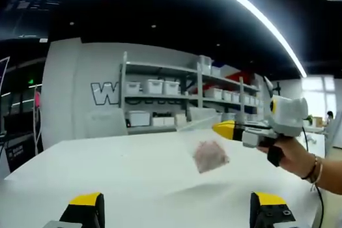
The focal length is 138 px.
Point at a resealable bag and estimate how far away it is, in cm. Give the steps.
Pixel: (210, 154)
Opposite edges: (198, 120), (215, 168)
Size in the image = sqrt((215 - 198)^2 + (168 - 120)^2) = 51 px
True size ≈ 10.6 cm
Depth = focal length * true size / size in the image = 138 * 10.6 / 51 = 28.7 cm
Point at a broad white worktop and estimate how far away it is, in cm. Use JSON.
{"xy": [161, 194], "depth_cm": 27.6}
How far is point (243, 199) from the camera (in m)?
0.234
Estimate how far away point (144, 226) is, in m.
0.176
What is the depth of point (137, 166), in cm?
43.2
